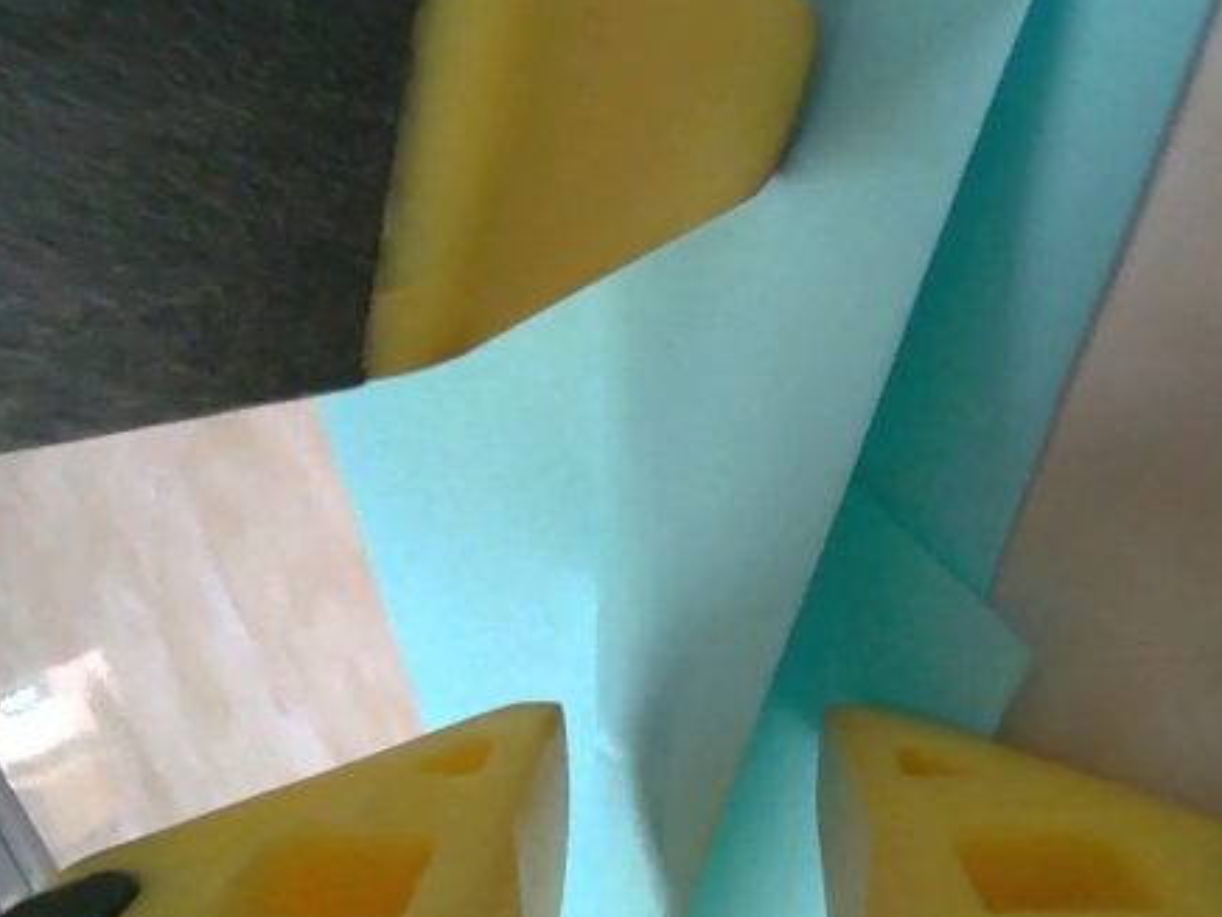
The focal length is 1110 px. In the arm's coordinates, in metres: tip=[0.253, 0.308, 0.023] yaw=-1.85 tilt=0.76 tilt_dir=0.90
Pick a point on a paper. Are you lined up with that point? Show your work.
Paper: pixel (746, 360)
Going straight down, the gripper lands at: (777, 709)
Error right in the image ≈ -0.004 m
Error up in the image ≈ 0.032 m
Image right, in the arm's axes = (cos(yaw), sin(yaw)) = (cos(-1.85), sin(-1.85)) = (-0.276, -0.961)
Image up, in the arm's axes = (-sin(yaw), cos(yaw)) = (0.961, -0.276)
Move = error right · image right + error up · image up = -0.004 · (-0.276, -0.961) + 0.032 · (0.961, -0.276) = (0.032, -0.005) m
Goal = tip + move = (0.253, 0.308) + (0.032, -0.005) = (0.285, 0.303) m
Distance to move = √(0.032² + (-0.005)²) = 0.032 m
Lined up (within 0.02 m)? 0.032 ≥ 0.02, so no
